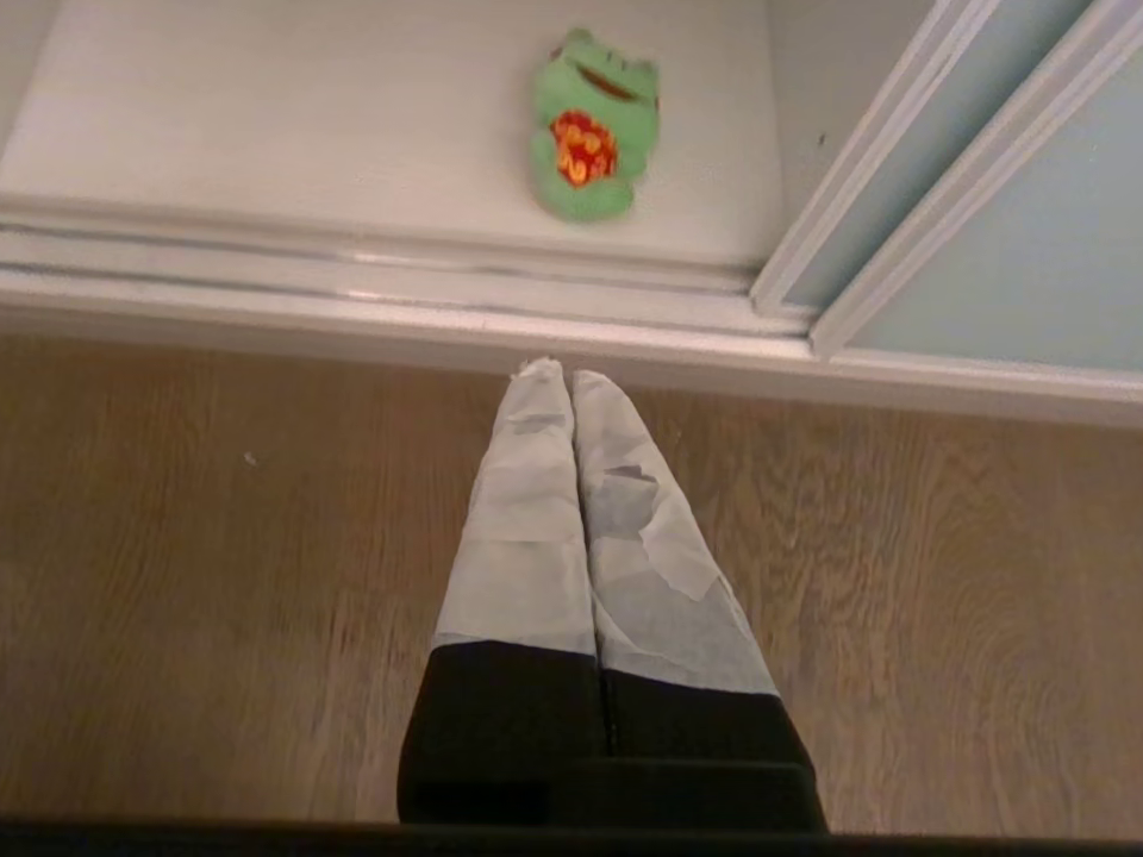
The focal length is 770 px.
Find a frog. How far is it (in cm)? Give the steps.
Pixel: (598, 85)
Edges: (536, 122), (657, 128)
Size in the image = sqrt((657 - 536)^2 + (128 - 122)^2) = 121 px
Actual size: about 11.2 cm
Distance = focal length * actual size / size in the image = 770 * 11.2 / 121 = 71.3 cm
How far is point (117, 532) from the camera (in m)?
0.68
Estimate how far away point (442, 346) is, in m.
0.72
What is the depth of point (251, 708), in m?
0.64
